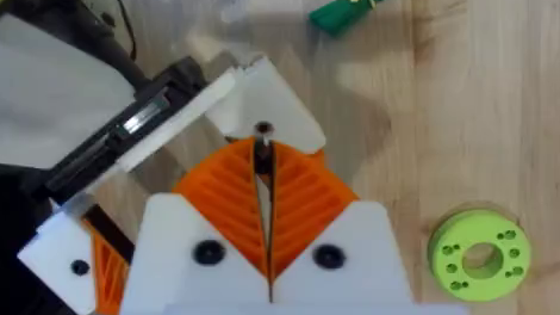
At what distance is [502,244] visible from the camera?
409 millimetres

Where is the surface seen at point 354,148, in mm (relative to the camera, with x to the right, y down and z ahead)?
(68, -8, 405)

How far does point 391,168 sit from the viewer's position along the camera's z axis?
1.346 ft

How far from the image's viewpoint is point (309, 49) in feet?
1.247

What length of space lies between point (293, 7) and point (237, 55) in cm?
6.3

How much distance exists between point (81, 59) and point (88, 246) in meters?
0.113

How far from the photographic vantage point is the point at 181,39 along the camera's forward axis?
379 mm

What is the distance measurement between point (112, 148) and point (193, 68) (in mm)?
58

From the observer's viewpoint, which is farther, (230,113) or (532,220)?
(532,220)

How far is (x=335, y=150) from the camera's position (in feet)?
1.332

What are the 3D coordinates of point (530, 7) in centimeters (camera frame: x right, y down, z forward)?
(21.0, -12.6, 36.9)

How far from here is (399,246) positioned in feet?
1.420

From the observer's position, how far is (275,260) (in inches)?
4.92

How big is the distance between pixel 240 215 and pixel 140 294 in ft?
0.131

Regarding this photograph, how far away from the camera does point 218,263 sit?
0.390ft

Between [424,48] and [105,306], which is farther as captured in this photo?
[424,48]

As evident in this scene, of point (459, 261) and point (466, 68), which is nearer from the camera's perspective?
point (466, 68)

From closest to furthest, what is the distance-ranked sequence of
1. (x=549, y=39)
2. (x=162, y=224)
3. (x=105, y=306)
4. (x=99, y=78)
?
1. (x=162, y=224)
2. (x=99, y=78)
3. (x=105, y=306)
4. (x=549, y=39)

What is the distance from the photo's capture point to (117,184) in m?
0.418

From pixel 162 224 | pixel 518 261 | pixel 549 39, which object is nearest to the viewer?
pixel 162 224

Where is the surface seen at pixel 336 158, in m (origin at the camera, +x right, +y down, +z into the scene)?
(0.052, 0.000, 0.408)

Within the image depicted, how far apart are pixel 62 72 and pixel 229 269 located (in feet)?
0.341

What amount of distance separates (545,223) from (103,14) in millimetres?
449
